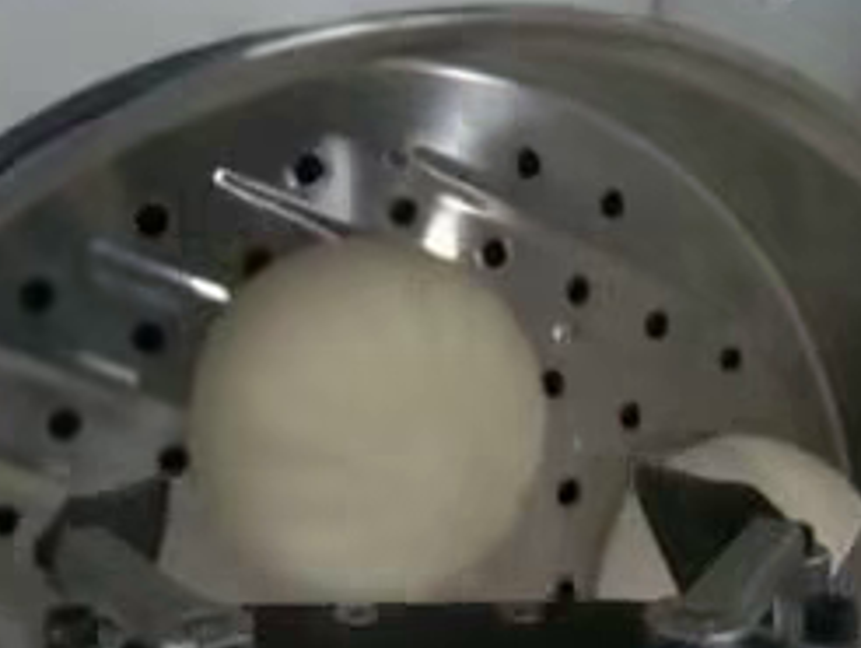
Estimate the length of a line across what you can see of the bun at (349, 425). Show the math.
Physical size ≈ 7.9 cm
Opposite edges: (189, 401), (542, 454)
Apparent size = √((542 - 189)² + (454 - 401)²) = 357 px
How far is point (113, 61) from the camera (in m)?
0.386
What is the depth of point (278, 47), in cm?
17.6
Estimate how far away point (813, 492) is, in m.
0.285
